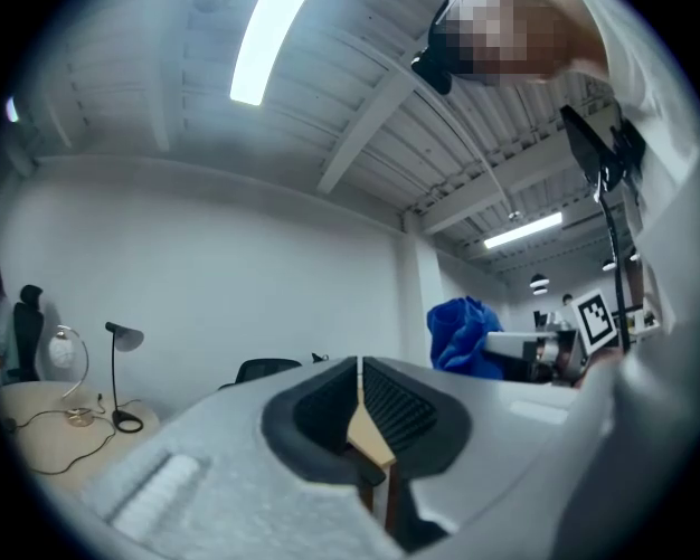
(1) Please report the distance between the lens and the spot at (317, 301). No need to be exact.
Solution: Estimated at 5 feet.
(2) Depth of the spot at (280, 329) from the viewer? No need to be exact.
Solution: About 4 feet.
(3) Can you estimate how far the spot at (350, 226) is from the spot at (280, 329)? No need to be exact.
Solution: Around 4 feet, point to point.
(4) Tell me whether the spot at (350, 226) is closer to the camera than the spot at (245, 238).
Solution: nope
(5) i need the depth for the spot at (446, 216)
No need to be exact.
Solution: About 6 feet.
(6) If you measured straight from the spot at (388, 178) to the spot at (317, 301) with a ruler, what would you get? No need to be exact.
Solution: I get 5 feet.
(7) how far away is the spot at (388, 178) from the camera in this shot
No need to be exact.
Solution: The depth is 6 feet.
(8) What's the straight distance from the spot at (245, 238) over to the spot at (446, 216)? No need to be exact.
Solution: Looks like 8 feet.
